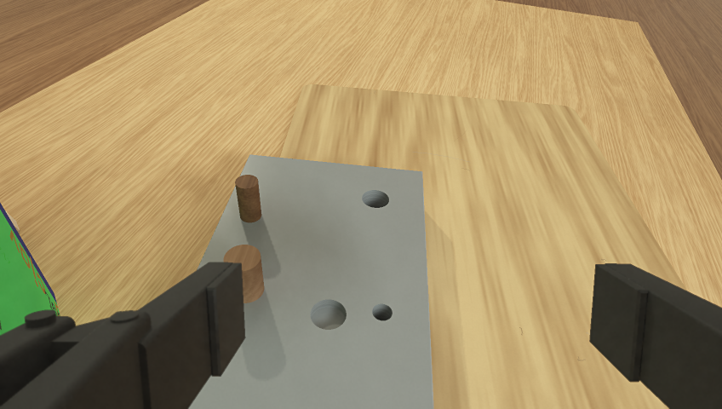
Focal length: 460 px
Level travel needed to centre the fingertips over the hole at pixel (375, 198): 5 inches
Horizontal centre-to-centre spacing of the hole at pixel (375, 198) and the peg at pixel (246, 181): 3 inches
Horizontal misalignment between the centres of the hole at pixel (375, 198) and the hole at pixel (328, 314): 3 inches
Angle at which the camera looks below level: 41 degrees
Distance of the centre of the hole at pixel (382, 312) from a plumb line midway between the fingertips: 2 inches
